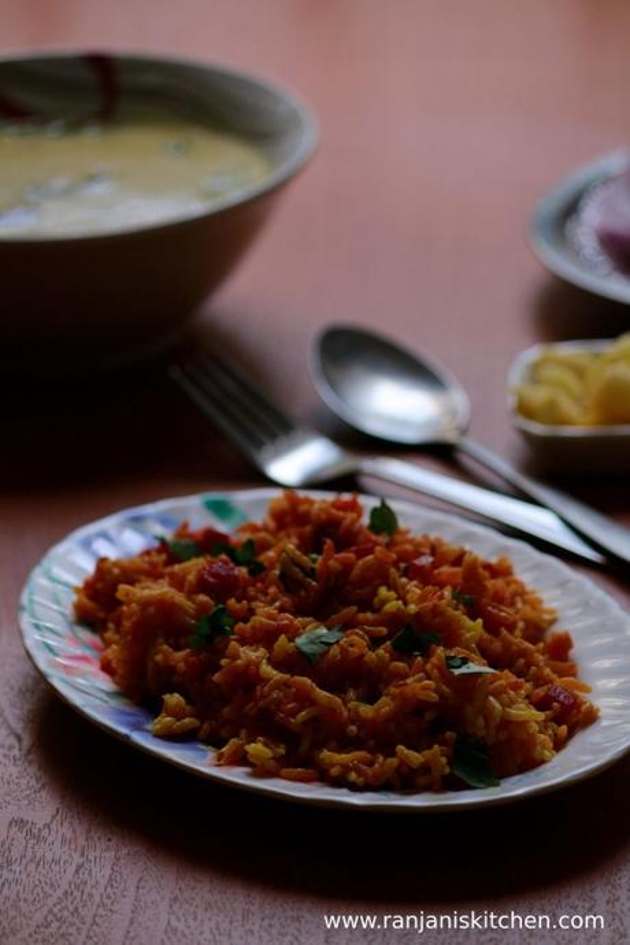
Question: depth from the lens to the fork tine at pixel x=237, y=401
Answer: Roughly 83.1 centimeters.

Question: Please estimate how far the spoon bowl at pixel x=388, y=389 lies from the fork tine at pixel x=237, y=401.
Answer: Roughly 5.9 centimeters.

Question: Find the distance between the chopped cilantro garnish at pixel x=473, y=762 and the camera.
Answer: Roughly 62.2 centimeters.

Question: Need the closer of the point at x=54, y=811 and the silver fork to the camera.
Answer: The point at x=54, y=811.

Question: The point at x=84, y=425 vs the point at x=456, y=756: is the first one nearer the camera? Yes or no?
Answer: No.

